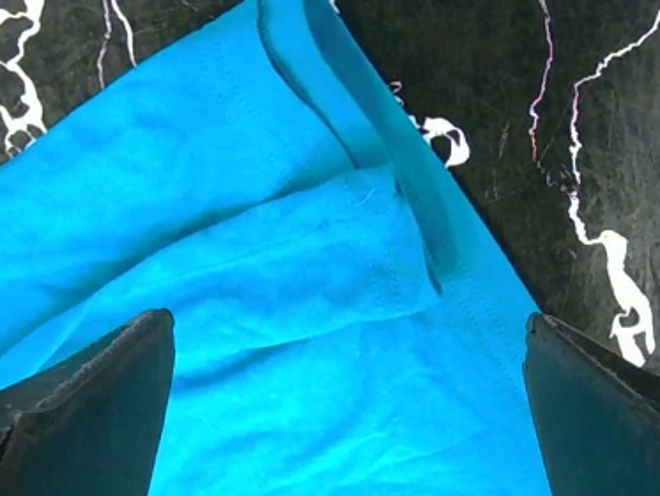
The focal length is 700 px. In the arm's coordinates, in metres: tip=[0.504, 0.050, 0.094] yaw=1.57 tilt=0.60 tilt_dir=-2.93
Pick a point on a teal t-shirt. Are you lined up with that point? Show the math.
Teal t-shirt: at (222, 252)
Spot straight below the gripper: (379, 239)
Error right in the image ~ -0.050 m
Error up in the image ~ -0.005 m
Image right, in the arm's axes = (cos(yaw), sin(yaw)) = (cos(1.57), sin(1.57)) = (0.001, 1.000)
Image up, in the arm's axes = (-sin(yaw), cos(yaw)) = (-1.000, 0.001)
Move = error right * image right + error up * image up = -0.050 * (0.001, 1.000) + (-0.005) * (-1.000, 0.001) = (0.005, -0.050) m
Target = tip + move = (0.504, 0.050) + (0.005, -0.050) = (0.509, 0.000) m
Distance to move = sqrt(0.005**2 + (-0.050)**2) = 0.050 m
Lined up (within 0.02 m)? 0.050 >= 0.02, so no
